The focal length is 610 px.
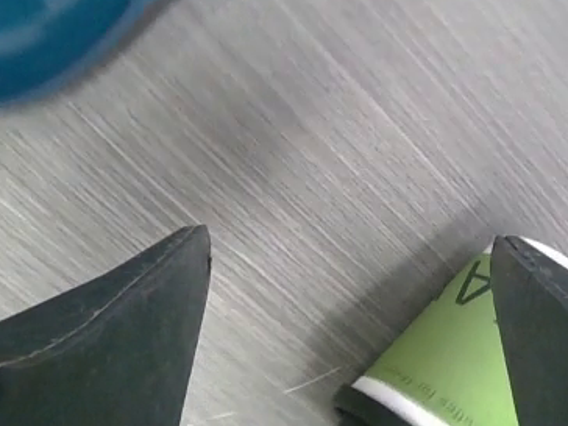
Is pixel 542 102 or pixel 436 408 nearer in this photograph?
pixel 436 408

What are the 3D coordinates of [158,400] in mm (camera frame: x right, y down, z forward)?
(-23, 35, 120)

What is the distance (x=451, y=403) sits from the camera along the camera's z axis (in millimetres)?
246

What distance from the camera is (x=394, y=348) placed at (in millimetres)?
284

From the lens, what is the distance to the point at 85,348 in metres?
0.089

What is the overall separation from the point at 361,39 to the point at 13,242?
17.2cm

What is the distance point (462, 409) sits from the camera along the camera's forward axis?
0.803 ft

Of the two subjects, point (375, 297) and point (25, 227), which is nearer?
point (25, 227)

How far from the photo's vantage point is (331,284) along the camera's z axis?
29.0 centimetres

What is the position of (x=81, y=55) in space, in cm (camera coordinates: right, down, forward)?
(-7.2, -5.7, 22.5)

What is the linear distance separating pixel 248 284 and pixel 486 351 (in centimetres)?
10.7

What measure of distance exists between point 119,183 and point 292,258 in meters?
0.082

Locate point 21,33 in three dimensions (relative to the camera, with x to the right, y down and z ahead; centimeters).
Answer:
(-9.4, -6.5, 22.8)

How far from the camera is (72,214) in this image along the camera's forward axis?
256mm

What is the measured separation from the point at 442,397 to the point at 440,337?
0.028 meters

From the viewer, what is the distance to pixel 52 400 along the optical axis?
81 mm

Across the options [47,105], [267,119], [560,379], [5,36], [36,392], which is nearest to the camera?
[36,392]

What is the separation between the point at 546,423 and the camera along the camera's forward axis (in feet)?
0.345

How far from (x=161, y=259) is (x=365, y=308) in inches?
7.33

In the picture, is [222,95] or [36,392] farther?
[222,95]

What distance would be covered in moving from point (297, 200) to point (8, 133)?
12.0 centimetres

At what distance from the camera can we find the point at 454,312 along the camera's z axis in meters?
0.275

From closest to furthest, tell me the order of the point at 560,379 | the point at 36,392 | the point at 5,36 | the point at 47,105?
1. the point at 36,392
2. the point at 560,379
3. the point at 5,36
4. the point at 47,105
